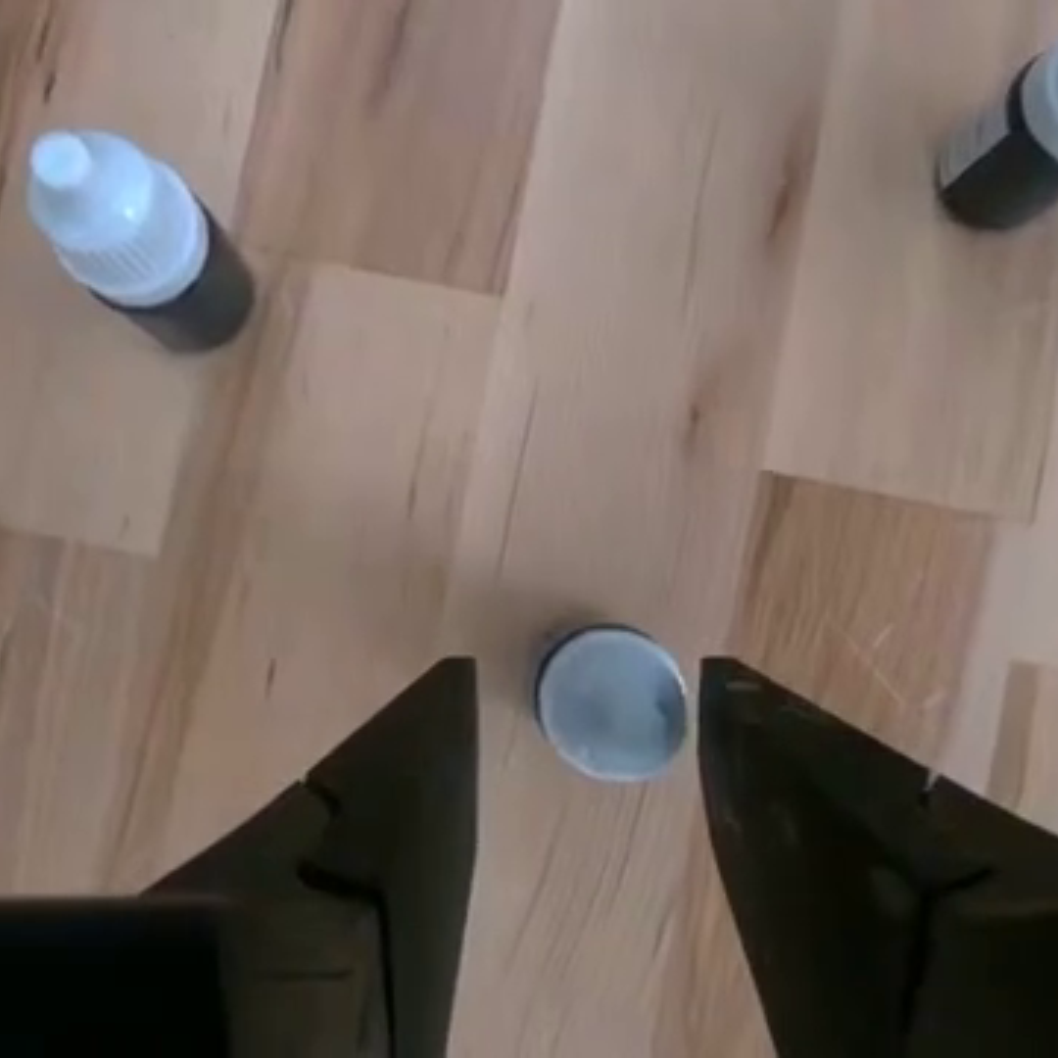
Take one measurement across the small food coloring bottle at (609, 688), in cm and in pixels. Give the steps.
Real span ≈ 1.8 cm
Endpoints: (609, 624), (609, 780)
Span in pixels = 780 − 624 = 156 px
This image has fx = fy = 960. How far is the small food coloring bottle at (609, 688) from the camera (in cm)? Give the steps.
Distance = focal length × real span / span in pixels = 960 × 1.8 / 156 = 11.1 cm
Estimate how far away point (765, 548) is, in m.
0.146
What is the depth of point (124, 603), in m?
0.144
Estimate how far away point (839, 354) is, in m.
0.148
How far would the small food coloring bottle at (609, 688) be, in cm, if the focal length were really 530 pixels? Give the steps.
Distance = focal length × real span / span in pixels = 530 × 1.8 / 156 = 6.1 cm
